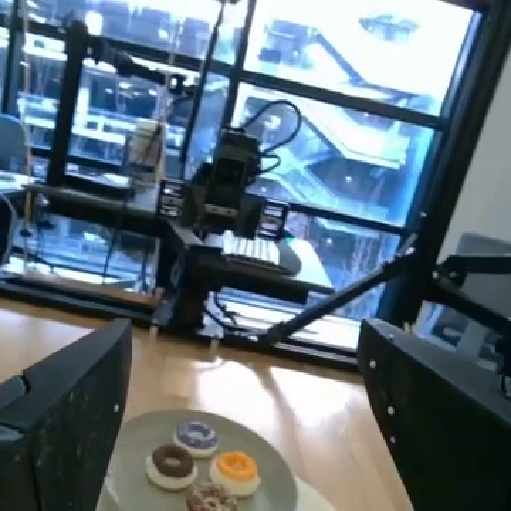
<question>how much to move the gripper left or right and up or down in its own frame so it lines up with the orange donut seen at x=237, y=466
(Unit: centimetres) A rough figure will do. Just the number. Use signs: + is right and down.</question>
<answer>2, 31</answer>
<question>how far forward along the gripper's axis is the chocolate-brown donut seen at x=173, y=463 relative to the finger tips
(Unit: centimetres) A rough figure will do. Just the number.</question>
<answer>27</answer>
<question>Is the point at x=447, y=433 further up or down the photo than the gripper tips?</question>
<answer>down</answer>
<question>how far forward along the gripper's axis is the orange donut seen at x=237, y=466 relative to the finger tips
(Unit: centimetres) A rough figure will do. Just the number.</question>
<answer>28</answer>
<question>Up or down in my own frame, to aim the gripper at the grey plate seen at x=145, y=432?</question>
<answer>down</answer>
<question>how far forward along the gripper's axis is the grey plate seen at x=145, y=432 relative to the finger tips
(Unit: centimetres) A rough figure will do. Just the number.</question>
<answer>31</answer>
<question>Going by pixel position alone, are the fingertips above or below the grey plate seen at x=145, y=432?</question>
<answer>above</answer>
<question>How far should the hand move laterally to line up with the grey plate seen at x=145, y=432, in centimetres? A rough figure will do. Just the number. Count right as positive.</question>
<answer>-8</answer>
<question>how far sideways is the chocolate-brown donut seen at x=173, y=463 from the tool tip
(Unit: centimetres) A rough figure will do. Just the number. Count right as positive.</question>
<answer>-5</answer>
